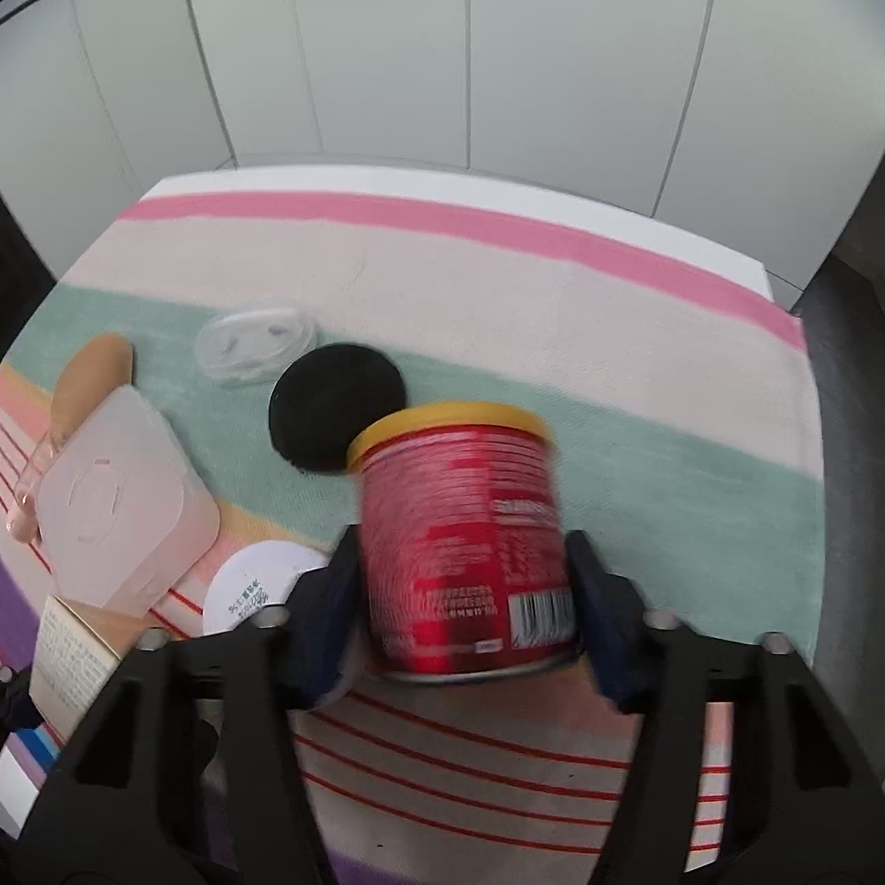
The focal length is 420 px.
The width across the can at (x=460, y=523) works out to 5 centimeters.
